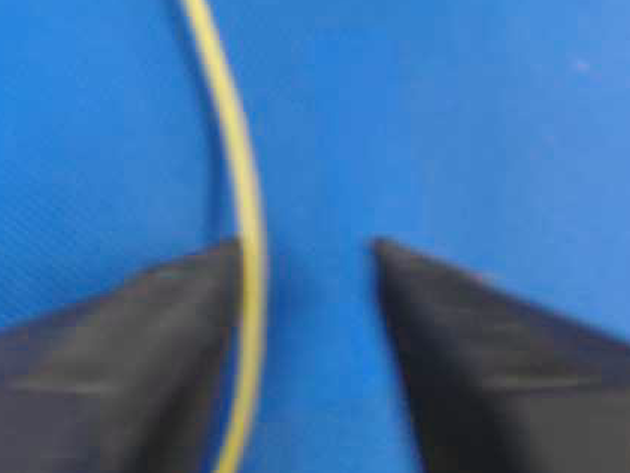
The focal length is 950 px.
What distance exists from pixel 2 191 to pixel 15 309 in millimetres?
19

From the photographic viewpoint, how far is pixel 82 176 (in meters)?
0.148

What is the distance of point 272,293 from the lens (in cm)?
16.9

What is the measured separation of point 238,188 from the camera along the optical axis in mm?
157

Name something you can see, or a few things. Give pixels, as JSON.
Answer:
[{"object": "solder", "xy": [229, 97]}]

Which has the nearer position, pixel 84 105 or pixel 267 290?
pixel 84 105

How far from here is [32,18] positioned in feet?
0.490

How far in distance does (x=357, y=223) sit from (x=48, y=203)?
0.052 metres

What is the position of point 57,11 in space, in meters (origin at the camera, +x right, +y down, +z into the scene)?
(-0.041, -0.036, 0.151)

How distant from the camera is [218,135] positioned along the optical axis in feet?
0.518

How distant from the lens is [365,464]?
158 mm

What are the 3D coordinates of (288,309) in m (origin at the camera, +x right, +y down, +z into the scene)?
(-0.005, 0.013, 0.168)

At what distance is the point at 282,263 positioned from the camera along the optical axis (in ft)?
0.545

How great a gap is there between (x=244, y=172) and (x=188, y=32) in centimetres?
2.6

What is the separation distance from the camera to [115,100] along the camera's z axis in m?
0.151

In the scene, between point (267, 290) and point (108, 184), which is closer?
point (108, 184)
